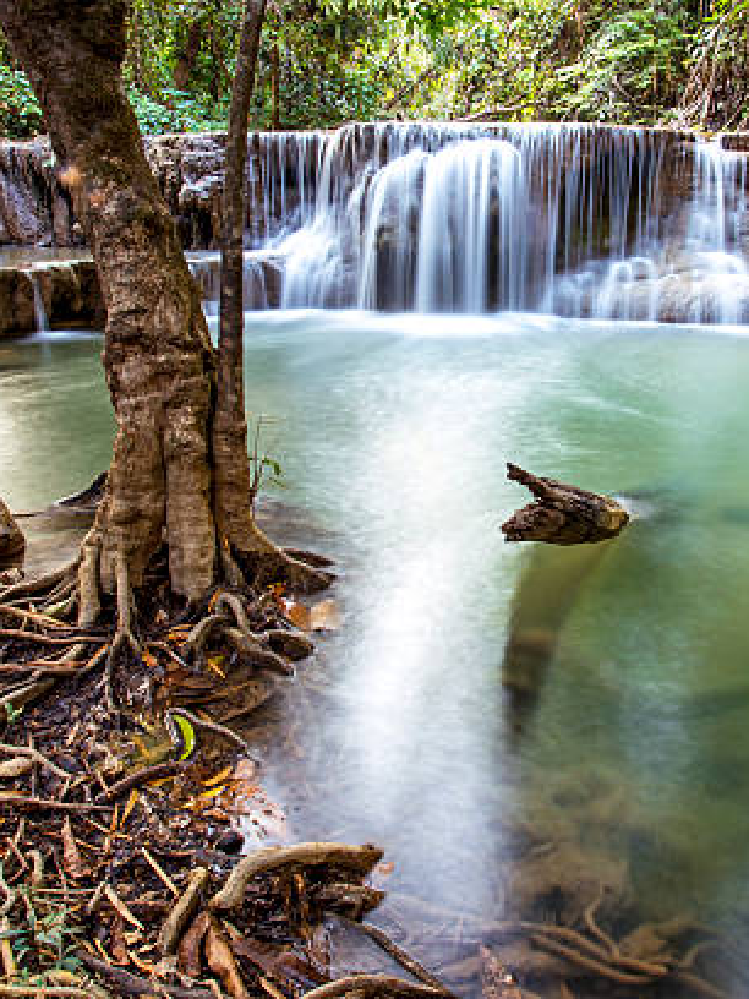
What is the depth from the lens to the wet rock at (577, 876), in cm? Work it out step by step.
Opposite edges: (512, 882), (628, 882)
Real span across the view ≈ 30.1 cm
Span in the image = 628 − 512 = 116 px
Focal length ≈ 850 px
Distance from the camera = focal length × real span ÷ span in the image = 850 × 30.1 ÷ 116 = 220.6 cm
